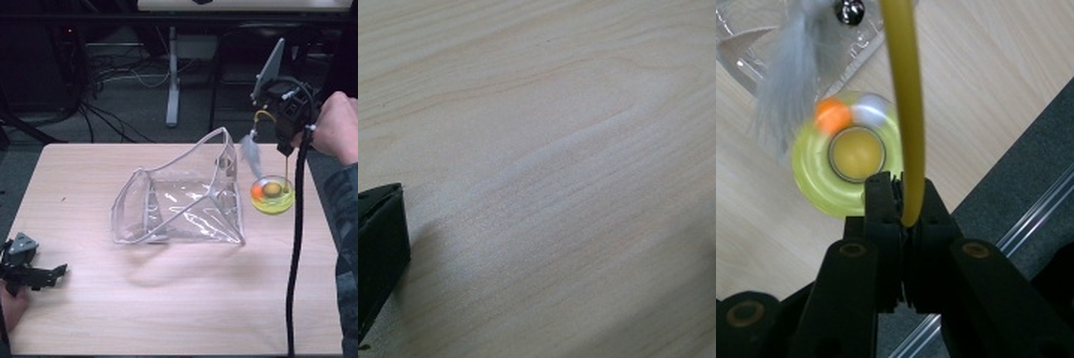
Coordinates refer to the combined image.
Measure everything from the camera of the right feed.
The real-world distance between pixel (813, 340) and pixel (962, 93) is approximately 408 mm.
Ranking pixel (962, 93) and pixel (991, 185) by depth, the farther comes out as pixel (991, 185).
Of the pair pixel (813, 340) and pixel (955, 32), the one farther out is pixel (955, 32).
